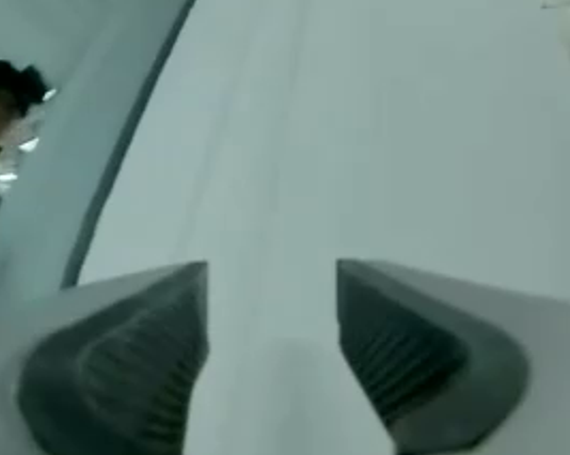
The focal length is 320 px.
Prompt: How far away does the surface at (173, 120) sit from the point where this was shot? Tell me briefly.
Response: The surface at (173, 120) sits 27.1 centimetres from the camera.

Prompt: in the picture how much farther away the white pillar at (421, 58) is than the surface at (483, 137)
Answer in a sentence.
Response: How much farther the white pillar at (421, 58) is than the surface at (483, 137) from the camera: 2.5 centimetres.

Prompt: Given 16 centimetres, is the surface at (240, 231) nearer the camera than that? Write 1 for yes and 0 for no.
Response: 0

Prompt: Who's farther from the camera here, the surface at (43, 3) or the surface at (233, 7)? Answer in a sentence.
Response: As for the surface at (43, 3) and the surface at (233, 7), the farther away is the surface at (43, 3).

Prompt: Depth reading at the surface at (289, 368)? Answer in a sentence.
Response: Seen from the camera, the surface at (289, 368) lies at a depth of 16.4 centimetres.

